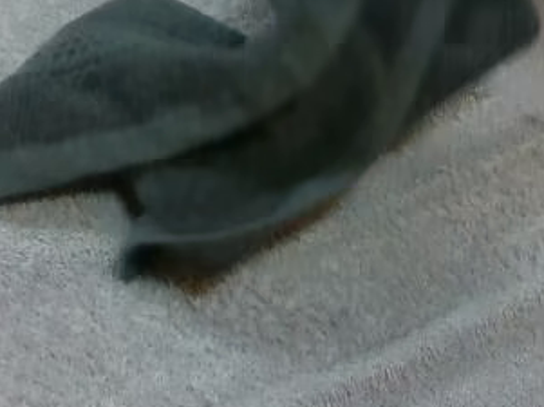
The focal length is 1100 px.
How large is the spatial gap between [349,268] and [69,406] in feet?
0.44

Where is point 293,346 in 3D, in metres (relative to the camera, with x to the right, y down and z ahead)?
(0.009, 0.058, 0.447)

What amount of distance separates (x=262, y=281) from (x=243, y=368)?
42mm

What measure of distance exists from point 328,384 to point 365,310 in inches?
1.59

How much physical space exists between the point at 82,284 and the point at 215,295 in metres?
0.05

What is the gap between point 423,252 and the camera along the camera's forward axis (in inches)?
19.19

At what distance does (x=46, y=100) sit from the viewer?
0.48m

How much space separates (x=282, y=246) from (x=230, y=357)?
0.06 meters

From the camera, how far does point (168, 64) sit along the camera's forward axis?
48.2cm

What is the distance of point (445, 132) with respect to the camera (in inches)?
20.97

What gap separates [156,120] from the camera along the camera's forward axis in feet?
1.57

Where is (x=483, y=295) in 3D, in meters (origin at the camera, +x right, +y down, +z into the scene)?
(0.094, 0.041, 0.483)

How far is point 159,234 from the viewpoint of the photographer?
1.517 ft

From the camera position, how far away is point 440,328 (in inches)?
18.49

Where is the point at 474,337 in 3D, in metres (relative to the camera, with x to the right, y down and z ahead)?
(0.088, 0.058, 0.472)

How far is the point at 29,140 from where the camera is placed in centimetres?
47.0

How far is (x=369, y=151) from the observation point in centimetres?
51.3

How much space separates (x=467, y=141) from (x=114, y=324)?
20.1cm
